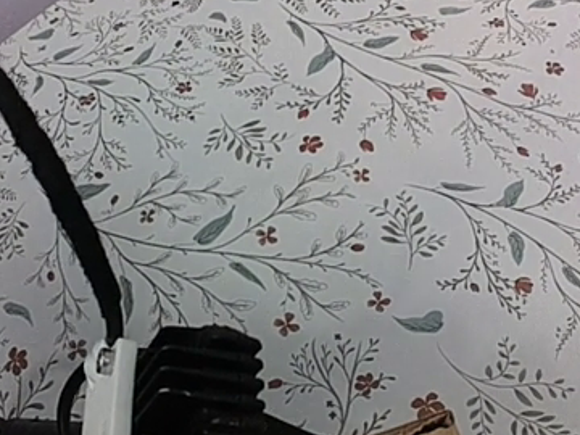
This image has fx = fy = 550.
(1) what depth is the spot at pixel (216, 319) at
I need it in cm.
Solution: roughly 32.0 centimetres
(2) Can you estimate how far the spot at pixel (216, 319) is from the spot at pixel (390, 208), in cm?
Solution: roughly 12.9 centimetres
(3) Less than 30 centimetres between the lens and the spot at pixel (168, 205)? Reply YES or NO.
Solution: NO
